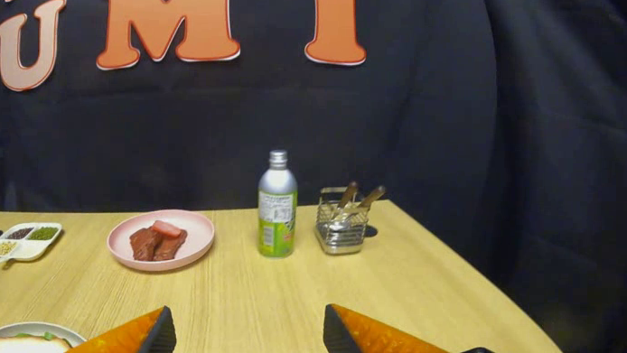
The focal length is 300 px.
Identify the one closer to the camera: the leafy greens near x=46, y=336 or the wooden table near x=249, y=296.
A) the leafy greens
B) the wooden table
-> A
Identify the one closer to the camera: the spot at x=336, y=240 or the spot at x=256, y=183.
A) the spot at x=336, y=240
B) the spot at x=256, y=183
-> A
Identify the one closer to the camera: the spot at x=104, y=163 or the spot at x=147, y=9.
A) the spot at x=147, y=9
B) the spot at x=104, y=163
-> A
